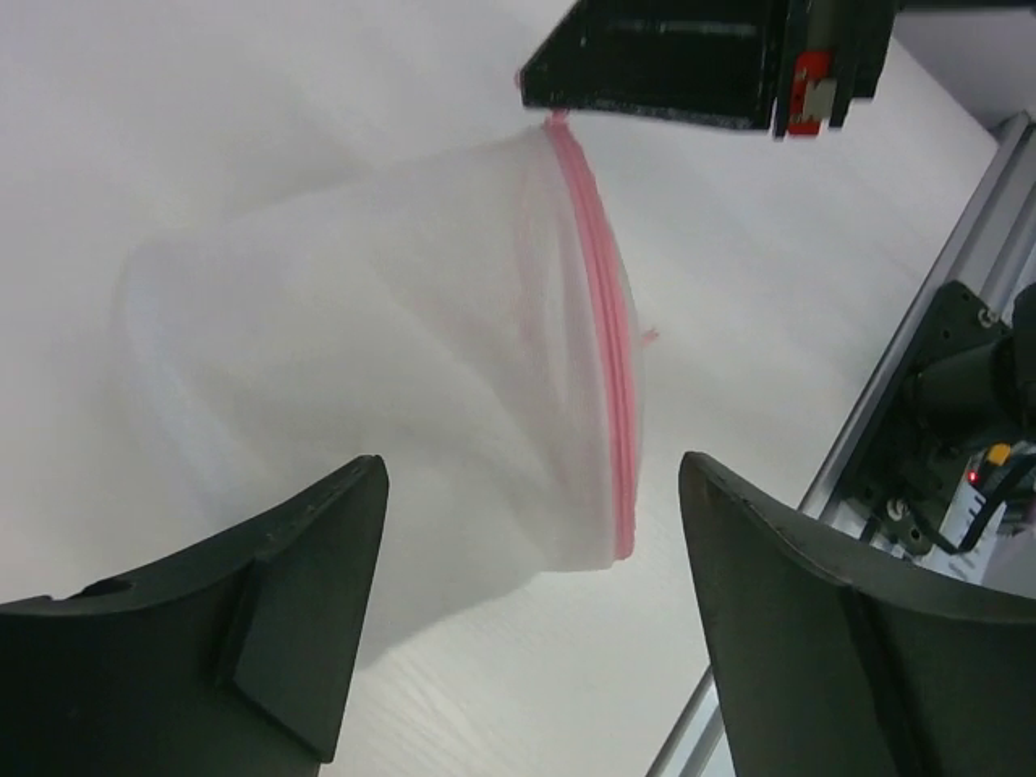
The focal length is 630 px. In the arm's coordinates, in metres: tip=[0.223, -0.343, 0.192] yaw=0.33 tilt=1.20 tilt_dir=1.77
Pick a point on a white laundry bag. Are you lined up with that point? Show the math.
White laundry bag: pixel (426, 314)
Where the gripper would land if it went straight down: (428, 532)
Error right in the image ≈ -0.008 m
Error up in the image ≈ 0.110 m
Image right, in the arm's axes = (cos(yaw), sin(yaw)) = (cos(0.33), sin(0.33)) = (0.946, 0.324)
Image up, in the arm's axes = (-sin(yaw), cos(yaw)) = (-0.324, 0.946)
Move = error right × image right + error up × image up = -0.008 × (0.946, 0.324) + 0.110 × (-0.324, 0.946) = (-0.043, 0.101) m
Target = tip + move = (0.223, -0.343) + (-0.043, 0.101) = (0.180, -0.242) m
Distance to move = √((-0.043)² + 0.101²) = 0.110 m
Lined up (within 0.02 m)? 0.110 ≥ 0.02, so no
